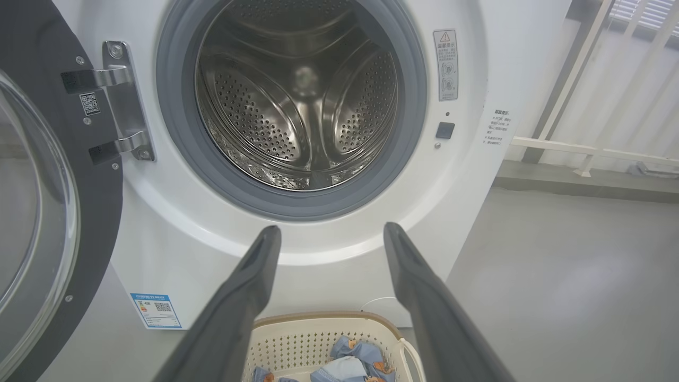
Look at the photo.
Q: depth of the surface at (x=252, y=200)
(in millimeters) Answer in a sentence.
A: From where the picture was taken, the surface at (x=252, y=200) is about 384 millimeters away.
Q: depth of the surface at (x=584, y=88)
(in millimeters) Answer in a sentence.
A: From where the picture was taken, the surface at (x=584, y=88) is about 1115 millimeters away.
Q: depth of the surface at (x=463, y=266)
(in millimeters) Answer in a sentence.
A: From where the picture was taken, the surface at (x=463, y=266) is about 761 millimeters away.
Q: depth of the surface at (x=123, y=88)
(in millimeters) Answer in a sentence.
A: From where the picture was taken, the surface at (x=123, y=88) is about 270 millimeters away.
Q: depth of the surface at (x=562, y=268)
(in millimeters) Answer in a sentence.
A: From where the picture was taken, the surface at (x=562, y=268) is about 784 millimeters away.
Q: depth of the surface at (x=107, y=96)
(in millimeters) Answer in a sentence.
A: From where the picture was taken, the surface at (x=107, y=96) is about 261 millimeters away.
